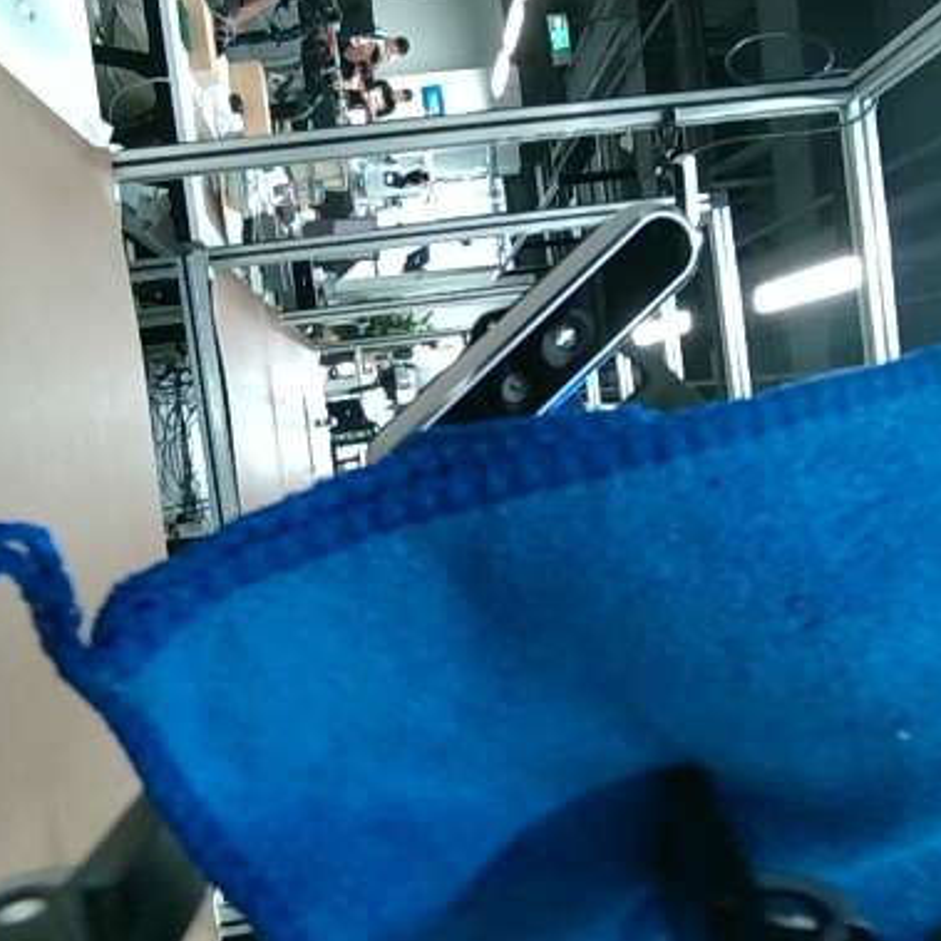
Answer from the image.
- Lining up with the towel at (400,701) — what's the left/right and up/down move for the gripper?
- To line the gripper up with the towel, it should move 0.1cm to the left and 3.7cm up.
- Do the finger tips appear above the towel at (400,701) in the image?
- No.
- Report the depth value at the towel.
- By my estimate, the towel is 12.3cm from the camera.
